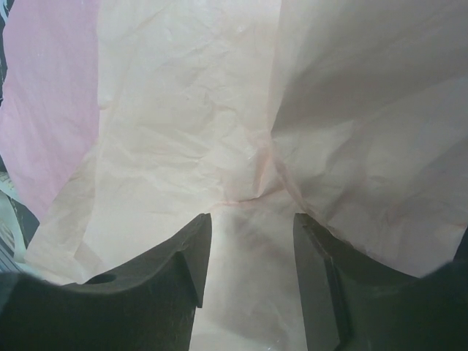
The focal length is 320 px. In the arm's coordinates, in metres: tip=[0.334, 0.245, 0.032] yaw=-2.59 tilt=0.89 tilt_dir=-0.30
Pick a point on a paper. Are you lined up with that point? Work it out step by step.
Paper: pixel (43, 124)
Going straight down, the gripper lands at: (263, 214)
Offset right in the image: about -0.270 m
Offset up in the image: about 0.031 m
Image right, in the arm's axes = (cos(yaw), sin(yaw)) = (cos(-2.59), sin(-2.59)) = (-0.852, -0.524)
Image up, in the arm's axes = (-sin(yaw), cos(yaw)) = (0.524, -0.852)
Move = offset right * image right + offset up * image up = -0.270 * (-0.852, -0.524) + 0.031 * (0.524, -0.852) = (0.246, 0.115) m
Goal = tip + move = (0.334, 0.245) + (0.246, 0.115) = (0.580, 0.360) m
Distance to move = sqrt(0.246^2 + 0.115^2) = 0.272 m
Lined up (within 0.02 m)? 0.272 >= 0.02, so no
